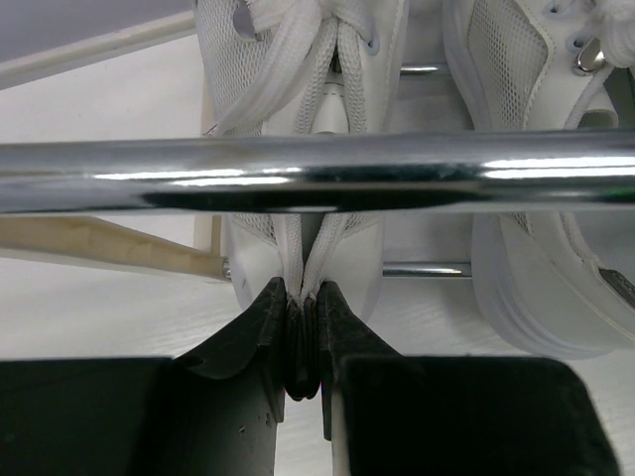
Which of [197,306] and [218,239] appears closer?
[218,239]

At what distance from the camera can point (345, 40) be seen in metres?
0.099

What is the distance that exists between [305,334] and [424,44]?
0.206 metres

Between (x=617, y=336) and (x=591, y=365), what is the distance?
10.6cm

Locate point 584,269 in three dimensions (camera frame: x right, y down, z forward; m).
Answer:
(0.084, 0.008, 0.123)

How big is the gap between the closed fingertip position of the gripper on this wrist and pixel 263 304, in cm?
3.9

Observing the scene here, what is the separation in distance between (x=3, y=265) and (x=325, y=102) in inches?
10.19

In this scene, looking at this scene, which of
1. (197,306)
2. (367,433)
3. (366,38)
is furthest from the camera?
(197,306)

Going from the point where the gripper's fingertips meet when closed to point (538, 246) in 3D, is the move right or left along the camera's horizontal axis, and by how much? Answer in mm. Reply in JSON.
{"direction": "right", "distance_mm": 84}

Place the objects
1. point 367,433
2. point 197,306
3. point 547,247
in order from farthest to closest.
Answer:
point 197,306, point 547,247, point 367,433

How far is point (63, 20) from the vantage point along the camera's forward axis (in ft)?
0.854

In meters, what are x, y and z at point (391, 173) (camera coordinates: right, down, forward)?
(0.008, -0.008, 0.045)

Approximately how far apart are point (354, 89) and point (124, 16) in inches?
9.78

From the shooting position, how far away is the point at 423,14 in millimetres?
241

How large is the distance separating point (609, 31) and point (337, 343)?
125mm

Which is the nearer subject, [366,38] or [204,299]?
[366,38]

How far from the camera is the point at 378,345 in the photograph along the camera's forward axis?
3.26 inches

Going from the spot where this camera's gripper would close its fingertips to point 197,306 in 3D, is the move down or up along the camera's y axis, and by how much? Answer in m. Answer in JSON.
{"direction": "down", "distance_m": 0.022}

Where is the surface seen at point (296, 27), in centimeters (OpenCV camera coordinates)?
(-0.6, -5.4, 9.7)

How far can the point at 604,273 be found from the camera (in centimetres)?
11.9

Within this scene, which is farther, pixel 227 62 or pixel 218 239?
pixel 218 239

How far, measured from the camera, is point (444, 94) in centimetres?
24.1

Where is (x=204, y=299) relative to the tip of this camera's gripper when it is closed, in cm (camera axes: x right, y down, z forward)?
(-6.5, 1.8, 8.8)

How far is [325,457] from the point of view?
0.061 meters

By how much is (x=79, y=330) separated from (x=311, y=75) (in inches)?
8.87

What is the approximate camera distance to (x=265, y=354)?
0.078m

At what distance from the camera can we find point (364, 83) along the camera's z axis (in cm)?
10.5
